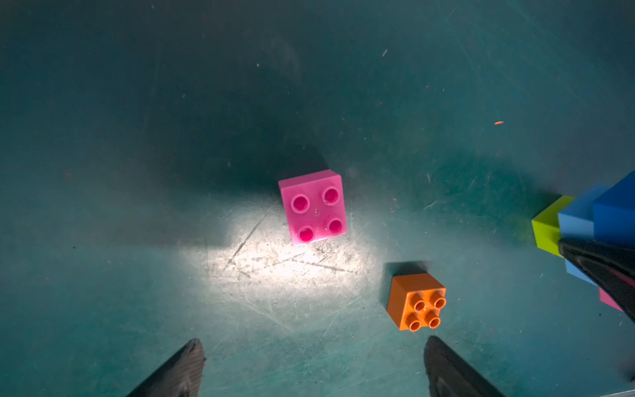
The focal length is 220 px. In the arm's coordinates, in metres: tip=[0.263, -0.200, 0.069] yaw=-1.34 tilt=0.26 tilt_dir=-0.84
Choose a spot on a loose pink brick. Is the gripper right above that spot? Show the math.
Loose pink brick: at (313, 207)
Where the gripper would land: (295, 262)
Offset right in the image ≈ 0.007 m
Offset up in the image ≈ 0.042 m
Image right, in the arm's axes = (cos(yaw), sin(yaw)) = (cos(-1.34), sin(-1.34)) = (0.229, -0.973)
Image up, in the arm's axes = (-sin(yaw), cos(yaw)) = (0.973, 0.229)
Move = offset right × image right + offset up × image up = 0.007 × (0.229, -0.973) + 0.042 × (0.973, 0.229) = (0.042, 0.003) m
New position = tip + move = (0.263, -0.200) + (0.042, 0.003) = (0.305, -0.197) m
Distance to move = √(0.042² + 0.003²) = 0.042 m
Lined up (within 0.02 m)? 0.042 ≥ 0.02, so no
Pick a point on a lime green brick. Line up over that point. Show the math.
Lime green brick: at (549, 225)
Where the gripper would land: (295, 262)
Offset right in the image ≈ 0.193 m
Offset up in the image ≈ 0.011 m
Image right, in the arm's axes = (cos(yaw), sin(yaw)) = (cos(-1.34), sin(-1.34)) = (0.229, -0.973)
Image up, in the arm's axes = (-sin(yaw), cos(yaw)) = (0.973, 0.229)
Move = offset right × image right + offset up × image up = 0.193 × (0.229, -0.973) + 0.011 × (0.973, 0.229) = (0.055, -0.185) m
New position = tip + move = (0.263, -0.200) + (0.055, -0.185) = (0.318, -0.385) m
Distance to move = √(0.055² + (-0.185)²) = 0.193 m
Lined up before moving (within 0.02 m)? 0.193 ≥ 0.02, so no
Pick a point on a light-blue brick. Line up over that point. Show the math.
Light-blue brick: at (577, 220)
Where the gripper would land: (295, 262)
Offset right in the image ≈ 0.187 m
Offset up in the image ≈ 0.022 m
Image right, in the arm's axes = (cos(yaw), sin(yaw)) = (cos(-1.34), sin(-1.34)) = (0.229, -0.973)
Image up, in the arm's axes = (-sin(yaw), cos(yaw)) = (0.973, 0.229)
Move = offset right × image right + offset up × image up = 0.187 × (0.229, -0.973) + 0.022 × (0.973, 0.229) = (0.064, -0.177) m
New position = tip + move = (0.263, -0.200) + (0.064, -0.177) = (0.327, -0.377) m
Distance to move = √(0.064² + (-0.177)²) = 0.188 m
Lined up before moving (within 0.02 m)? 0.188 ≥ 0.02, so no
